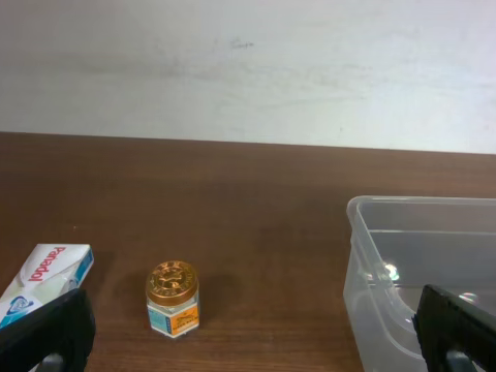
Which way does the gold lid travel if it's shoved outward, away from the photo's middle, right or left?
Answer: left
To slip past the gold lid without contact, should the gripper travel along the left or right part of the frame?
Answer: right
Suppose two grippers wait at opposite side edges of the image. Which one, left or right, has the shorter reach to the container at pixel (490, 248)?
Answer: right
